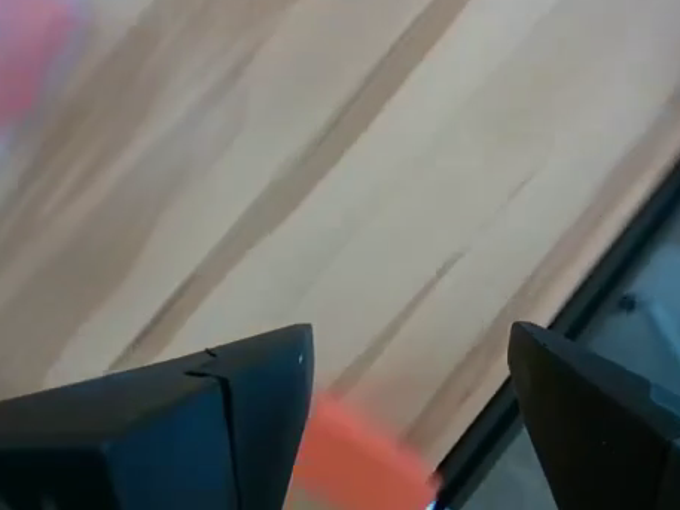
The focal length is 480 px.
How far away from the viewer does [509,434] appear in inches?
8.82

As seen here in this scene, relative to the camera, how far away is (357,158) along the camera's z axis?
22.2cm

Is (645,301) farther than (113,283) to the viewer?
Yes

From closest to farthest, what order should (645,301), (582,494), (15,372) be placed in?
1. (582,494)
2. (15,372)
3. (645,301)

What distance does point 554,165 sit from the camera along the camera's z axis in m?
0.23

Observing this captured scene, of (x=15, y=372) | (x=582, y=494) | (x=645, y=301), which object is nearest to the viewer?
(x=582, y=494)

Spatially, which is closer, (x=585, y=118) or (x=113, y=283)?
(x=113, y=283)

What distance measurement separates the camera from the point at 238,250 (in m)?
0.21

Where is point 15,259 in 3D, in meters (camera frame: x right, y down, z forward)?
(-0.134, 0.002, 0.207)

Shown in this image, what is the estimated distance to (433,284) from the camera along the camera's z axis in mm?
224

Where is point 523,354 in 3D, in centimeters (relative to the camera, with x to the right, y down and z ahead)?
(3.8, 2.1, 9.8)

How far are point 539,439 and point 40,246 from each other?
0.20 m

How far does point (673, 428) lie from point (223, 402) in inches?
2.28

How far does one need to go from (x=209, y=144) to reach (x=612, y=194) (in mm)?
196

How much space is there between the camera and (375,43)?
0.22 meters

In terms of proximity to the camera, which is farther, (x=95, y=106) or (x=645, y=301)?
(x=645, y=301)

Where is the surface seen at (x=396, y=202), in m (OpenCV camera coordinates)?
(0.027, -0.024, 0.223)

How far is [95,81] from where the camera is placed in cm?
21.1

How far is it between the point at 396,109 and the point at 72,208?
0.486 ft

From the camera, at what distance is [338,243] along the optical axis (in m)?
0.22

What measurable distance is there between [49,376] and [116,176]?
0.09m

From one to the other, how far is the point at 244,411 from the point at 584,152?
0.737 feet

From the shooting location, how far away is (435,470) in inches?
8.71
